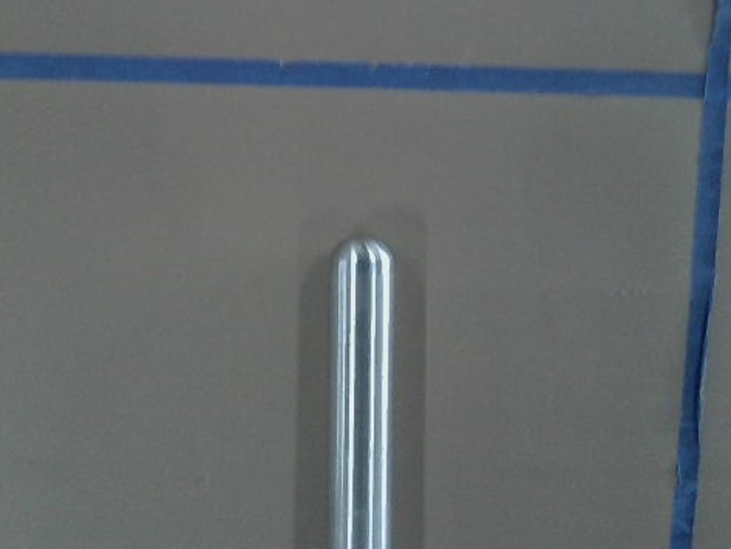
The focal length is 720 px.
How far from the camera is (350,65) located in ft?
0.865

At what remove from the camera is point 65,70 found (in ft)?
0.833

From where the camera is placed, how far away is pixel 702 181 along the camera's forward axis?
0.929 ft

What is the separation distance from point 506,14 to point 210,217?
134 mm

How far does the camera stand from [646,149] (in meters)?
0.279

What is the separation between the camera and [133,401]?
27.5 cm

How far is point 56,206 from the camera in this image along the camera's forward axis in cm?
26.1

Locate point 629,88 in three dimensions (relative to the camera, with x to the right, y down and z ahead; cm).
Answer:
(10.1, -7.1, 27.5)

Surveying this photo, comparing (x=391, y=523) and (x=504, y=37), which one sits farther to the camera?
(x=391, y=523)

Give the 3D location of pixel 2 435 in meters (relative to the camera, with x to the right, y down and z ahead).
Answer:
(-0.139, 0.061, 0.272)

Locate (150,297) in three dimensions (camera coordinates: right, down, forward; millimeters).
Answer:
(-81, 9, 269)

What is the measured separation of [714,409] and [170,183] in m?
0.233

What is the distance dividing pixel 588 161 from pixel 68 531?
0.811 ft

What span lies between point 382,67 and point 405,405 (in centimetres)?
13.0

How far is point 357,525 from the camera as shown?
28.5 centimetres

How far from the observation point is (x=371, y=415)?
279 mm

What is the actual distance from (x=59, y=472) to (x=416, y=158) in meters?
0.183

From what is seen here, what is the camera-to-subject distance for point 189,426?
0.913ft

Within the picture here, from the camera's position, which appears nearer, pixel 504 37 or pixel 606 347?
pixel 504 37

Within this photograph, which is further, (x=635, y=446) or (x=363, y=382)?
(x=635, y=446)
